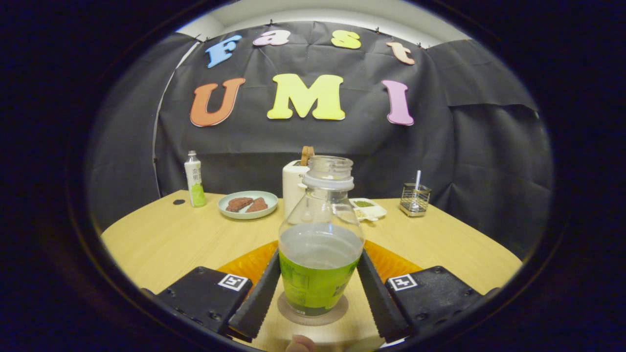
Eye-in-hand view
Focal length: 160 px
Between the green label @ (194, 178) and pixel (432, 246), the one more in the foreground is pixel (432, 246).
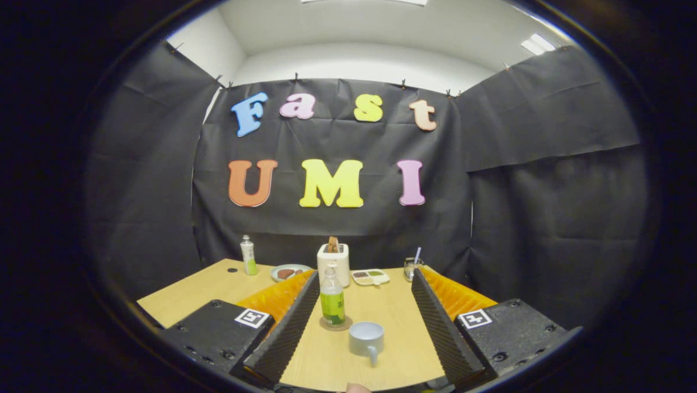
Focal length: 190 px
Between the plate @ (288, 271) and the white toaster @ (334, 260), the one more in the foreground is the white toaster.
